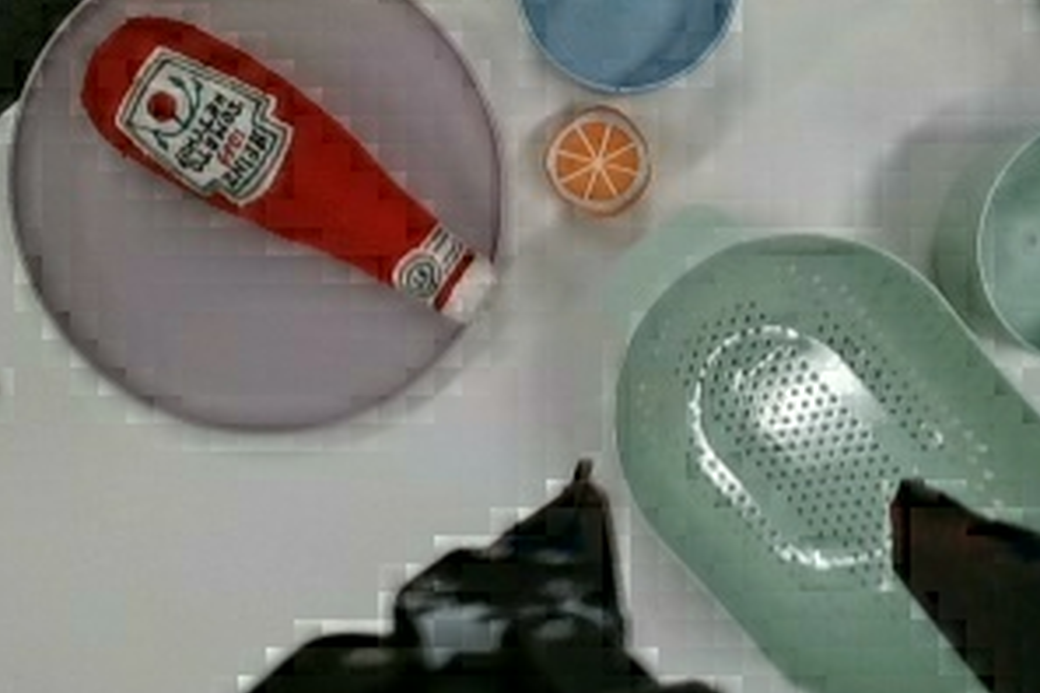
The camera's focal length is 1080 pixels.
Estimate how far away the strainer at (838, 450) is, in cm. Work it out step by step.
Real size ≈ 17.2 cm
Edge pixels: (696, 575), (968, 338)
Size in the image = √((968 - 696)² + (575 - 338)²) = 361 px
Depth = focal length × real size / size in the image = 1080 × 17.2 / 361 = 51.5 cm
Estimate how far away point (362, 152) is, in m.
0.53
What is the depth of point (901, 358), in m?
0.53
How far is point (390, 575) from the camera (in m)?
0.57
